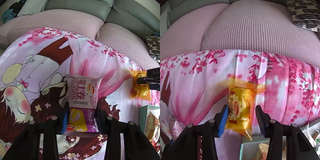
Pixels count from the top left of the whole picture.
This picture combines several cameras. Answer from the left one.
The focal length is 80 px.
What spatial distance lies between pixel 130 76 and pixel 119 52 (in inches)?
5.27

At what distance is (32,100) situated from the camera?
0.122 meters

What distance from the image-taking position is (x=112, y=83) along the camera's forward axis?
0.176 m

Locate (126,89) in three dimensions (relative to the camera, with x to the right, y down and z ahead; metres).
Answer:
(0.126, 0.023, 0.177)

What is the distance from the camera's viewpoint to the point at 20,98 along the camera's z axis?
114mm

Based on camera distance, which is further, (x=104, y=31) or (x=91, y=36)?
(x=104, y=31)

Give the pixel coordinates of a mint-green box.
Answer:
[143, 116]

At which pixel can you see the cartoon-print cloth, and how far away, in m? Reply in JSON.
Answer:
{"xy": [32, 68], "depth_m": 0.145}

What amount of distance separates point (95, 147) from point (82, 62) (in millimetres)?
191

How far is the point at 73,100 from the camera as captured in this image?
0.101 metres

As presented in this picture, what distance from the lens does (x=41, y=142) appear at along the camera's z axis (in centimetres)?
9.5

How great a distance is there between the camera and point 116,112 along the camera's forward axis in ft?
0.466

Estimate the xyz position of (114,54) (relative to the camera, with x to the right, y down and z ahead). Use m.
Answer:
(0.116, -0.089, 0.232)

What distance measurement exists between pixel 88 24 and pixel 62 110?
0.466 m

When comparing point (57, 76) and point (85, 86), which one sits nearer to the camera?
point (85, 86)

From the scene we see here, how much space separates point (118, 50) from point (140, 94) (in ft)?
0.668

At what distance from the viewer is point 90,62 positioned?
0.188 m

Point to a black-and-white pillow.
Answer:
(157, 49)

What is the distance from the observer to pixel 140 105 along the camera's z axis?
0.528ft

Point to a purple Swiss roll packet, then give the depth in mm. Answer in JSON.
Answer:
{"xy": [81, 102], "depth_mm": 99}

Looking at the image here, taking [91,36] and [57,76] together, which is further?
[91,36]
